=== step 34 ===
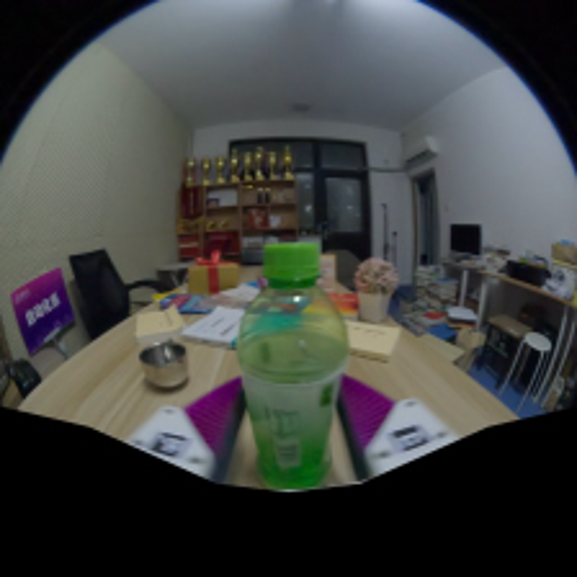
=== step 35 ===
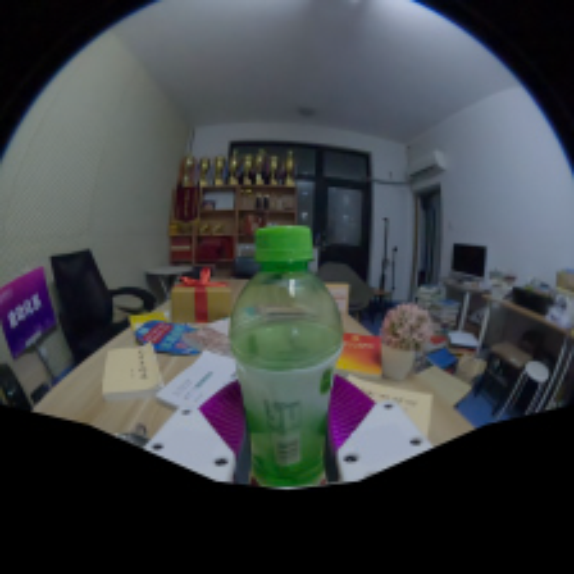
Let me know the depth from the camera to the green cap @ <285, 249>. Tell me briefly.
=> Somewhere near 0.09 meters.
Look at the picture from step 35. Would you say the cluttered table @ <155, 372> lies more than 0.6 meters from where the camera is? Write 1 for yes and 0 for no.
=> 0
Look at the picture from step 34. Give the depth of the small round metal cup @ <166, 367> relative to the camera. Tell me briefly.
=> About 0.26 meters.
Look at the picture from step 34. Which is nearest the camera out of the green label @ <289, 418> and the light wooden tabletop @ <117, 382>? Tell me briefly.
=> The green label, it seems.
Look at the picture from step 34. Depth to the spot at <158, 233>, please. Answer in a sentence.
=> It's roughly 2.41 meters from the lens.
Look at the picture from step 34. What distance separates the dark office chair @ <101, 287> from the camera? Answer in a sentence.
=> I'd say 1.18 meters.
